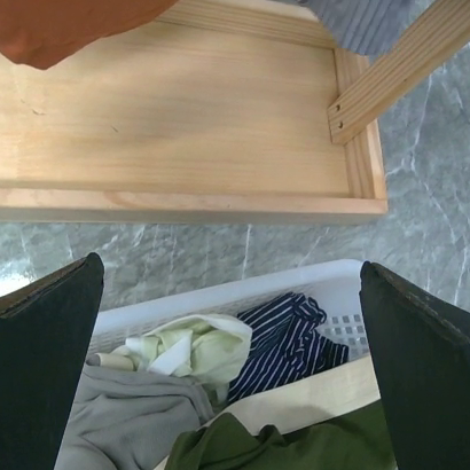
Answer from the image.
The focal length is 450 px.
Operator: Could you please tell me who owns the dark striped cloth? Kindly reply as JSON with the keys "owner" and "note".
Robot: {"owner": null, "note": "The photo can't show who owns the dark striped cloth."}
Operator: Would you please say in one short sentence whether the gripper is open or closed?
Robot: The gripper is open.
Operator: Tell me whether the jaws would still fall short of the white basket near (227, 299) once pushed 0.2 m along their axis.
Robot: Nope
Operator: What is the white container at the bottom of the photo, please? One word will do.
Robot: Basket
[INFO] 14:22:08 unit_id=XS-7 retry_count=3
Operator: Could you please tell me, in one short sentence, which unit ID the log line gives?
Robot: The unit ID in the log line is XS-7.
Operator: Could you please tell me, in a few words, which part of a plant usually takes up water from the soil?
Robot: The roots
